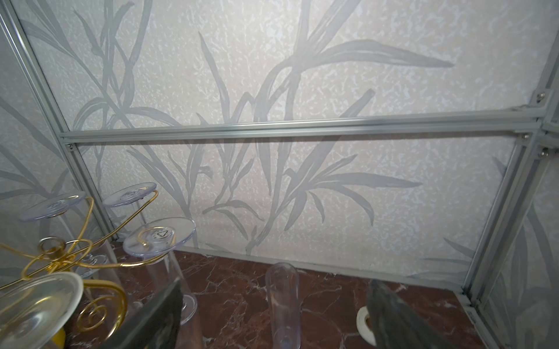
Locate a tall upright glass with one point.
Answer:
[281, 297]

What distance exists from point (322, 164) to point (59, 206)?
486 millimetres

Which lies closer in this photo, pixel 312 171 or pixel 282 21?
pixel 282 21

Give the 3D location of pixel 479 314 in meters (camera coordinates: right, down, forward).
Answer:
(0.486, 0.304, 0.460)

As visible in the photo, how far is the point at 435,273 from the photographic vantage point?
0.519 metres

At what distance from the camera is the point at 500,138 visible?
1.246 ft

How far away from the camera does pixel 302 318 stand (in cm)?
45.1

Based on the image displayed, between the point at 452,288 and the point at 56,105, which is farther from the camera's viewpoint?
the point at 56,105

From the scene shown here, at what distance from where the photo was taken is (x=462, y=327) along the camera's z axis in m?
0.407

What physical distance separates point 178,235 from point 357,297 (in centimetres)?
46.6

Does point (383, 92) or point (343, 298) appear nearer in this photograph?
point (383, 92)

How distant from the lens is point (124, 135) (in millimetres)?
568

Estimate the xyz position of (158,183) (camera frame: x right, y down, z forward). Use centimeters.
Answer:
(-38.4, 2.5, 65.7)

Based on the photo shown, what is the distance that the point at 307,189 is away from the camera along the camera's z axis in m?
0.530

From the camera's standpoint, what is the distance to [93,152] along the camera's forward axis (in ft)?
2.207

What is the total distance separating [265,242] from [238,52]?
0.502 m

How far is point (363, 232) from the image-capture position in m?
0.533

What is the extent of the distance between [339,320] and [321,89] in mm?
483
